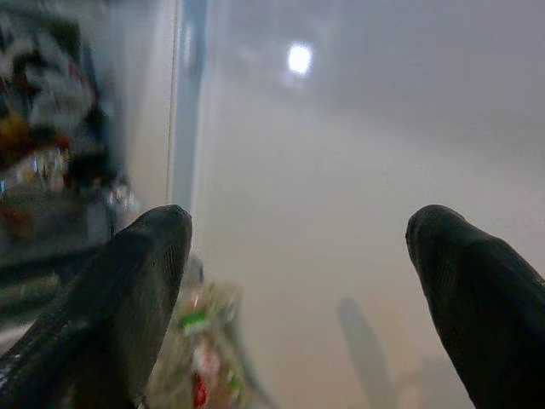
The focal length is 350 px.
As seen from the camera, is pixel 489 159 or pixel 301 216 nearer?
pixel 489 159

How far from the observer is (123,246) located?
0.069 meters

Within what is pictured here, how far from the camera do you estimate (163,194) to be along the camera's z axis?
17.49 inches

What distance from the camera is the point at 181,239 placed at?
0.091m

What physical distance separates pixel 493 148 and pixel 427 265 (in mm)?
115

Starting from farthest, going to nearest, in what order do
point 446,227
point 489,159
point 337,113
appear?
point 337,113 > point 489,159 > point 446,227

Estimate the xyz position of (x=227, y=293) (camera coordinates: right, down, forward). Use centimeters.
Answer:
(-4.6, 9.8, 35.9)

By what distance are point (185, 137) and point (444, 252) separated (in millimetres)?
337

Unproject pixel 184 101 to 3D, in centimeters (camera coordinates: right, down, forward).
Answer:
(-9.2, -10.4, 36.3)

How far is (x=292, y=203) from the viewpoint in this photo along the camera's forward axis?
283 millimetres

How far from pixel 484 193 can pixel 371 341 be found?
0.410 feet

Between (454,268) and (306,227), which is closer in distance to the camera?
(454,268)

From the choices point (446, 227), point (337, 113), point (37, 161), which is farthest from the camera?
point (37, 161)

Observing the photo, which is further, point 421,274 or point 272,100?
point 272,100

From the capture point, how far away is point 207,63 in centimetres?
33.9

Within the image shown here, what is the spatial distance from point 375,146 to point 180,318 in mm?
245

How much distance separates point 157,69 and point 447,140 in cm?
34.5

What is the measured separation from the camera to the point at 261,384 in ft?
1.121

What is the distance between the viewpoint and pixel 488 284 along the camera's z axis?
0.066 metres

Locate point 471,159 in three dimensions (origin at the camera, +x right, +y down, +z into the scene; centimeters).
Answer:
(10.4, -2.1, 17.9)

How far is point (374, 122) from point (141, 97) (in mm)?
333

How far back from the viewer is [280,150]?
28.5cm

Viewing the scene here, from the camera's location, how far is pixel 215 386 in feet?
1.023
